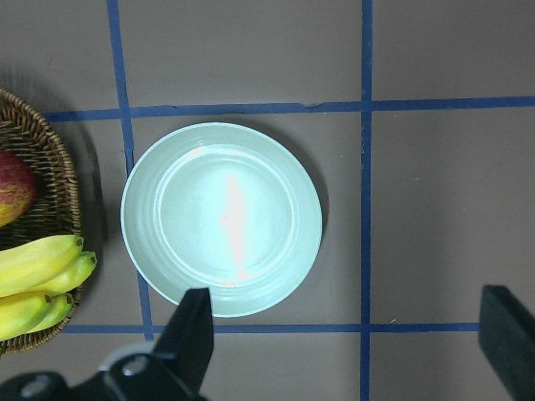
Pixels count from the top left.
the basket seen at (x=57, y=166) side-to-side offset from the gripper axis	left: 10.8 inches
the basket seen at (x=57, y=166) forward separation from the fingertips along the tool axis	11.3 inches
